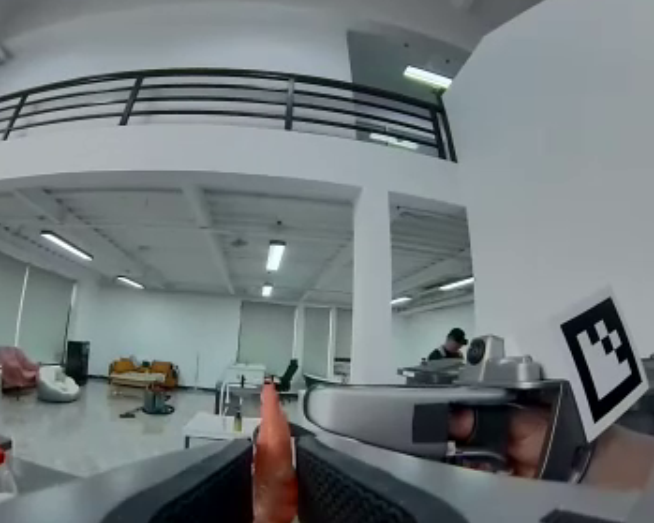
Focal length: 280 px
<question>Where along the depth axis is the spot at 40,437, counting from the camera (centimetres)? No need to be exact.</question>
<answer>about 177 cm</answer>
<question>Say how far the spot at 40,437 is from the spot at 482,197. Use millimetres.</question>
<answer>about 5036 mm</answer>
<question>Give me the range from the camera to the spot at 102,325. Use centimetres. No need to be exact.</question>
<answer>about 544 cm</answer>
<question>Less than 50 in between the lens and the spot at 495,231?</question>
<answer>no</answer>
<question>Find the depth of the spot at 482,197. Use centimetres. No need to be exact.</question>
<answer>about 228 cm</answer>
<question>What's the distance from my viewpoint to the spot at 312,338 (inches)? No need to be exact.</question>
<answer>about 286 in</answer>
